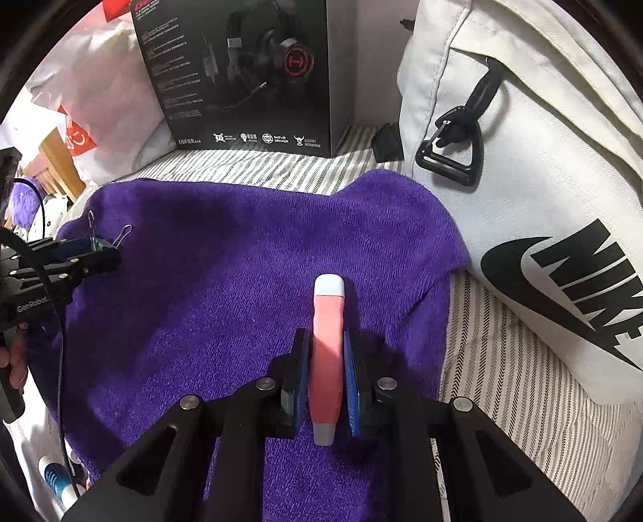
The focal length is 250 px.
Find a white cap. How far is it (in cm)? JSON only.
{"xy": [329, 283], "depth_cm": 13.4}
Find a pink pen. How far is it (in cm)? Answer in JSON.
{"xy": [324, 381], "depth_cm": 10.6}
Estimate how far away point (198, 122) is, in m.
0.211
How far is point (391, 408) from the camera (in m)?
0.066
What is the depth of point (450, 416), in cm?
6.1
